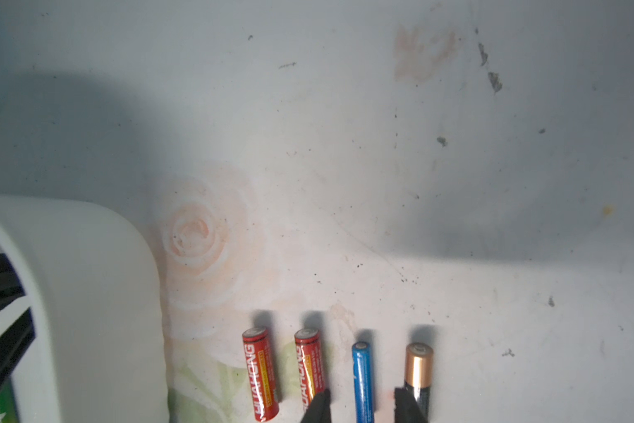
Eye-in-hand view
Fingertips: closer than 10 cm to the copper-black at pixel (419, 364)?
yep
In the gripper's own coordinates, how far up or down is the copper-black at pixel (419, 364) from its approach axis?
2.7 cm down
